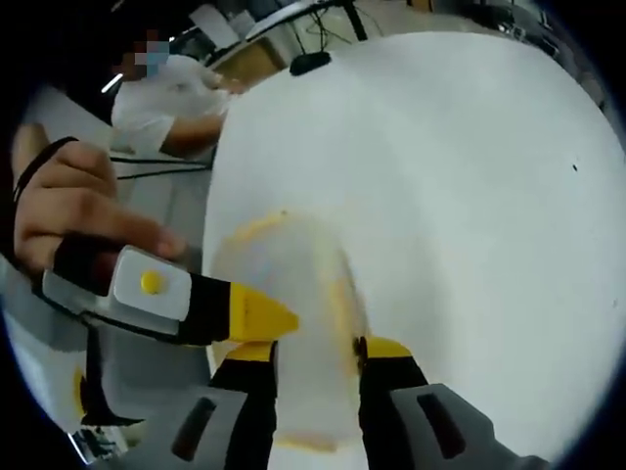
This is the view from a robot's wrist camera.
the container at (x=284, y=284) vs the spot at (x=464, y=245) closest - The spot at (x=464, y=245)
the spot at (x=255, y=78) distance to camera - 1.23 m
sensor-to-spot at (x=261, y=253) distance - 0.24 m
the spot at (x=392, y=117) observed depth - 0.23 m
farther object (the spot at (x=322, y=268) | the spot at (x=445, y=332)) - The spot at (x=322, y=268)
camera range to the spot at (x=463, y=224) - 0.16 m
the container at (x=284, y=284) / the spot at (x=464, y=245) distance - 0.19 m
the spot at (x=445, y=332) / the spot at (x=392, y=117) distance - 0.26 m
